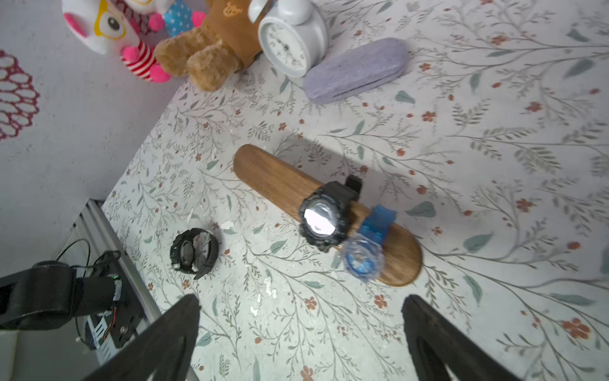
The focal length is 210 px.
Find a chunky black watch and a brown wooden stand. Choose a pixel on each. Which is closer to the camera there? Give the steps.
Chunky black watch: at (324, 209), depth ≈ 21.1 cm
Brown wooden stand: at (282, 184), depth ≈ 25.9 cm
Depths: 21.1 < 25.9
Closer: chunky black watch
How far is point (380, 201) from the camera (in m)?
0.29
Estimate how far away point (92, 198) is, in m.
0.60
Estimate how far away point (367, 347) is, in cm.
24.5
